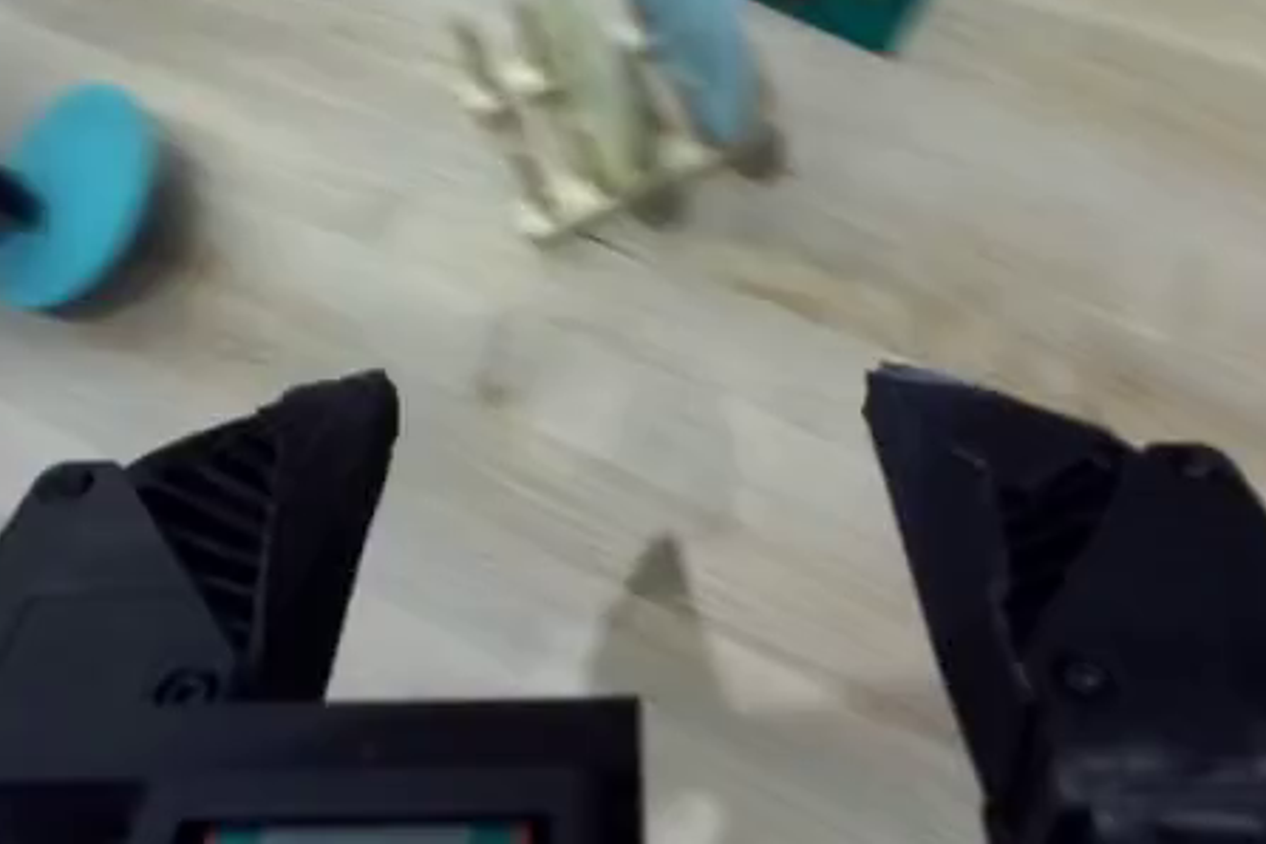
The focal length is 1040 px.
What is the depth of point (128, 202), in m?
0.476
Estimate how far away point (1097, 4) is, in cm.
48.0
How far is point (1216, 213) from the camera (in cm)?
44.2
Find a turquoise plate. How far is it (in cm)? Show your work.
Location: (75, 185)
Edge pixels: (54, 309), (100, 82)
Apparent size = sqrt((100 - 54)^2 + (309 - 82)^2) = 232 px
Real size: about 11.6 cm
Depth = focal length * real size / apparent size = 1040 * 11.6 / 232 = 52.0 cm
